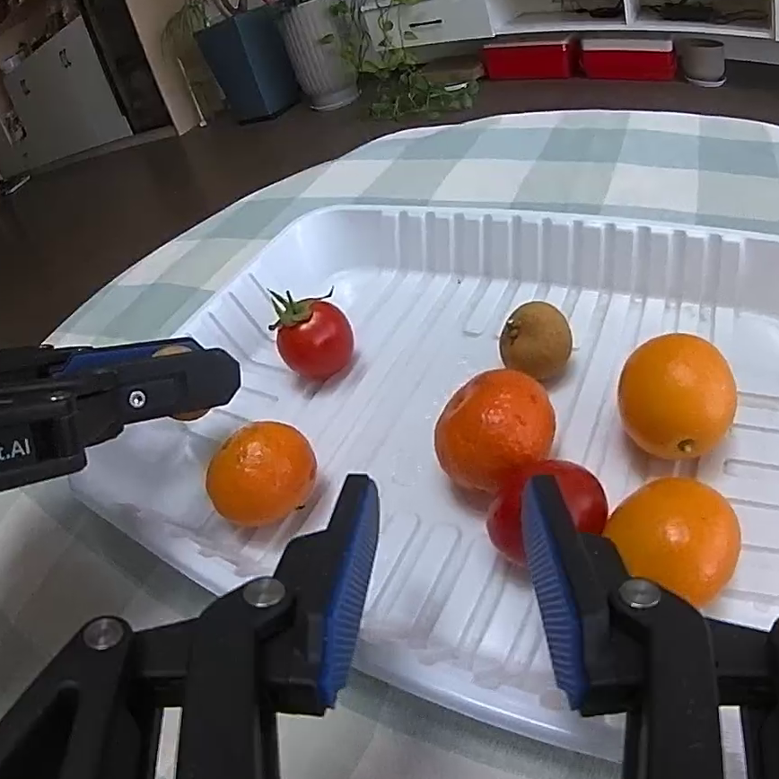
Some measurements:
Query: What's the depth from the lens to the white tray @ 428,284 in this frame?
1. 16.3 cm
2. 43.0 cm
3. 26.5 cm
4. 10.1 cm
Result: 3
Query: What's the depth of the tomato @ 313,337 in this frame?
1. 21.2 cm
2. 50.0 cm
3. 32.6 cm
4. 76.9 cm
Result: 1
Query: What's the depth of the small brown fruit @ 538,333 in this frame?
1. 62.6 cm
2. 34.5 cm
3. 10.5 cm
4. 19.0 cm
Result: 4
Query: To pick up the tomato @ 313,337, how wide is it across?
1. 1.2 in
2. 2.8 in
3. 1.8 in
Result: 1
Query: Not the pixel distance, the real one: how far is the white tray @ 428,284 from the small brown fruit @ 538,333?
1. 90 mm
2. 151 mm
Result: 1
